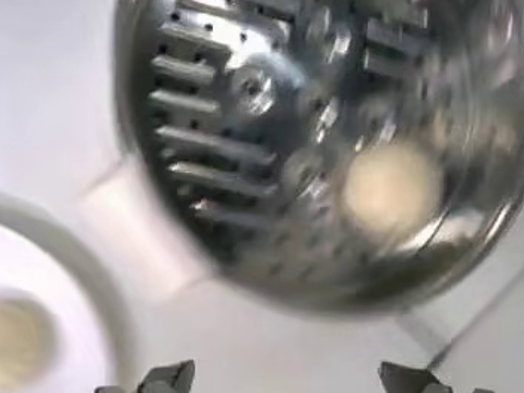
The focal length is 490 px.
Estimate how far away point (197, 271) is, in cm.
29.6
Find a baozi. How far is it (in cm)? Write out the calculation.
Pixel: (387, 191)
Edge pixels: (355, 225), (426, 155)
Span in pixels = sqrt((426 - 355)^2 + (225 - 155)^2) = 100 px
Actual span: about 7.1 cm
Depth = focal length * actual span / span in pixels = 490 * 7.1 / 100 = 34.8 cm
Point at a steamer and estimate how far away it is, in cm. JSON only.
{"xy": [231, 115], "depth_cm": 34.8}
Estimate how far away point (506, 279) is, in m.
0.609
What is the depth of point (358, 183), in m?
0.357
